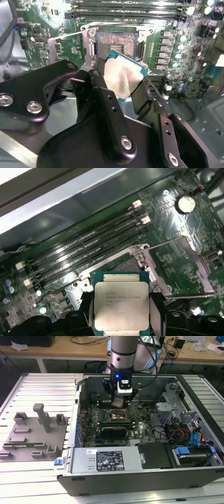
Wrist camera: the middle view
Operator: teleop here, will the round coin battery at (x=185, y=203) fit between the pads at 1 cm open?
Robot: No
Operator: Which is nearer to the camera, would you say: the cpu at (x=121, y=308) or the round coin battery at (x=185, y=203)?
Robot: The cpu
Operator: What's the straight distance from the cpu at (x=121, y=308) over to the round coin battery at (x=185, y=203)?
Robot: 14.6 cm
